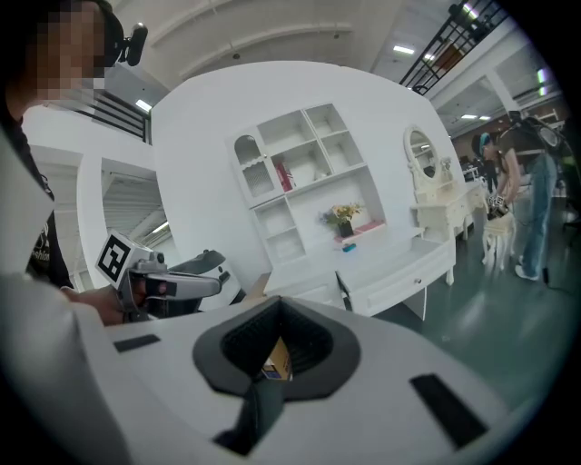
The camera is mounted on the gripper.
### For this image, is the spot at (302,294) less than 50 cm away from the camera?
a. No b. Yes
a

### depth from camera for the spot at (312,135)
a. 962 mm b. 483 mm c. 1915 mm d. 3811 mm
a

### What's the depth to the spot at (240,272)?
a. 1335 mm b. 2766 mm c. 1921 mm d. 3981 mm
a

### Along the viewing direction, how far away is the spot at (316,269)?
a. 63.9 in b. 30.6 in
b

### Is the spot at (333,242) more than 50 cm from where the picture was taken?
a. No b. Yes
b

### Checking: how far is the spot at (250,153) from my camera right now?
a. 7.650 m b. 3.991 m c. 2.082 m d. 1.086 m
d

